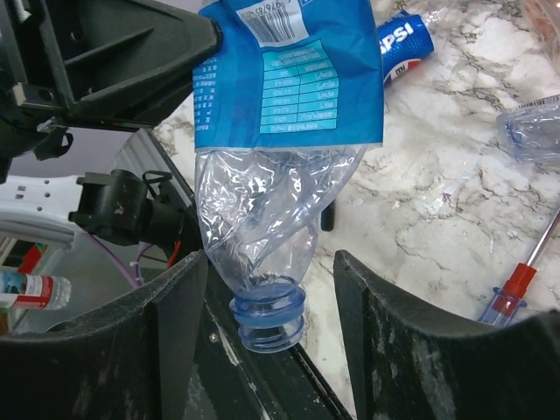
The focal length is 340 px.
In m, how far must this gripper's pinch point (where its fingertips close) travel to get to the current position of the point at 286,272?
0.010

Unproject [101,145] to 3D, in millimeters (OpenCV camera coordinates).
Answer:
(-367, -136, 691)

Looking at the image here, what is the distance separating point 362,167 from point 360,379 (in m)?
0.303

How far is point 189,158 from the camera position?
22.50 inches

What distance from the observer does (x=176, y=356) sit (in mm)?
105

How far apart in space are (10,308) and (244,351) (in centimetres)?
49.7

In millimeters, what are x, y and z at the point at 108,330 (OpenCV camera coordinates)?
(-35, 24, 68)

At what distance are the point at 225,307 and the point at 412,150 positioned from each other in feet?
0.950

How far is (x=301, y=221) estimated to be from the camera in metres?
0.144

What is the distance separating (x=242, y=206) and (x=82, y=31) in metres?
0.129

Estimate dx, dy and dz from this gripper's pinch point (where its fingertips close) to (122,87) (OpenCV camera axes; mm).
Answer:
(-69, -78, 9)

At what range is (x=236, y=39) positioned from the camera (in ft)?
0.477

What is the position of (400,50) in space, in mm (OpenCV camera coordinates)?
(119, -164, 344)

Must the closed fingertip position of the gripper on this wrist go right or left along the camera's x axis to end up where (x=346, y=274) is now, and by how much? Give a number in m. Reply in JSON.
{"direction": "right", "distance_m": 0.028}

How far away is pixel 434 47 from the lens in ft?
1.138

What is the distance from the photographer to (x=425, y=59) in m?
0.368

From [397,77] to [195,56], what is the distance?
0.977ft

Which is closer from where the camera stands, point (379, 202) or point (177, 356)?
point (177, 356)

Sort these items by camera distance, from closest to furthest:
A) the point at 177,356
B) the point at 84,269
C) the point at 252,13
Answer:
the point at 177,356
the point at 252,13
the point at 84,269

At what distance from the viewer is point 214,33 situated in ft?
0.477

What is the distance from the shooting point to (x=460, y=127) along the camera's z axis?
1.074 feet

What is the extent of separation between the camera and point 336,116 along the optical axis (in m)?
0.133

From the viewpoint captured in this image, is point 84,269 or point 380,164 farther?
point 84,269

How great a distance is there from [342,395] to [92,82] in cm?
32.3

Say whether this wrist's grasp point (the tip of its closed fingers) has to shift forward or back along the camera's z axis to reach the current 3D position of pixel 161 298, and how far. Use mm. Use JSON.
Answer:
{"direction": "back", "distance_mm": 56}

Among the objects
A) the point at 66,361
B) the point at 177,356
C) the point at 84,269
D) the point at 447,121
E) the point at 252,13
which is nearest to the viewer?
the point at 66,361

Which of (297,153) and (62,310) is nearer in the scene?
(297,153)
